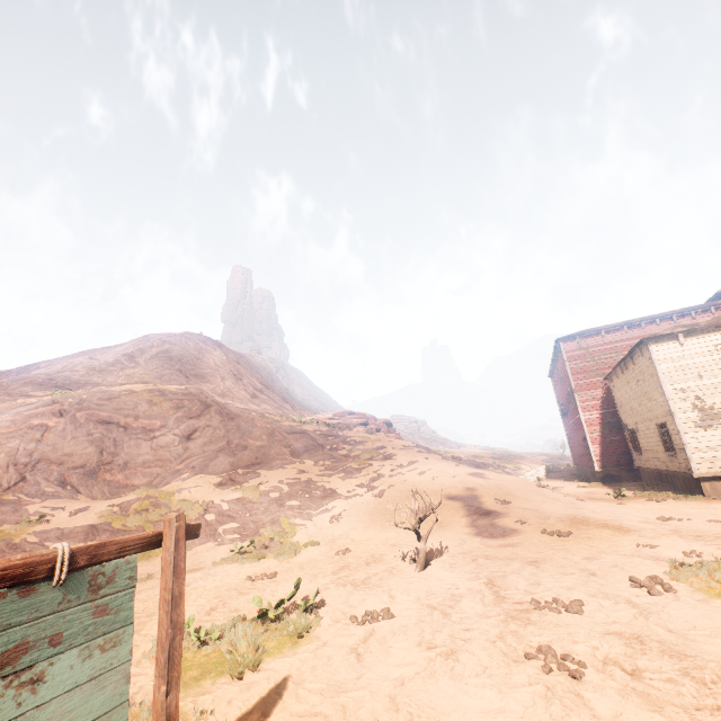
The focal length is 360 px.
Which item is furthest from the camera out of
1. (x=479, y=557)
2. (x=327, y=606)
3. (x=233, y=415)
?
(x=233, y=415)

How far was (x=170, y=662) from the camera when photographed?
277cm

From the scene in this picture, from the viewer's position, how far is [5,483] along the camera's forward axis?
56.2 feet

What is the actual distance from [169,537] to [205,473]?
20120 mm

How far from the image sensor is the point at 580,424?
28.3 metres

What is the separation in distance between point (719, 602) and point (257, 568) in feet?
35.2

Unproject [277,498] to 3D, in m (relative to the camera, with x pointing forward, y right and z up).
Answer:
(17.53, -4.03, -6.71)

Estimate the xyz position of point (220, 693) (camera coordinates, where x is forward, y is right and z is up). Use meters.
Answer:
(4.58, -1.78, -4.23)

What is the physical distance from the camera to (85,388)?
105 feet

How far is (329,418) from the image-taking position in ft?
125

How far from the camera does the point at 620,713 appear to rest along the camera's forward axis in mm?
3479

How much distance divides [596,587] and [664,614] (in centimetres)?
140

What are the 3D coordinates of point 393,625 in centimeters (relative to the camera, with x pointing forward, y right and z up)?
(599, 55, -441)

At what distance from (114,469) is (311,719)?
22.0 meters

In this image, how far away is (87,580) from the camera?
250cm

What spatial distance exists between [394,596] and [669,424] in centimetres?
1650

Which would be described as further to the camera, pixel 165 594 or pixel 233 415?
pixel 233 415

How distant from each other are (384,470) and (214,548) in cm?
993

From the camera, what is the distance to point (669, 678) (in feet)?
12.9

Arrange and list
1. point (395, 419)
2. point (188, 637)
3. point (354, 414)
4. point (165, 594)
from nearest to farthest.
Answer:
point (165, 594) → point (188, 637) → point (354, 414) → point (395, 419)

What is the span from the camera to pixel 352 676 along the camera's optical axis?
15.2 feet

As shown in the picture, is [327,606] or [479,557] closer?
[327,606]
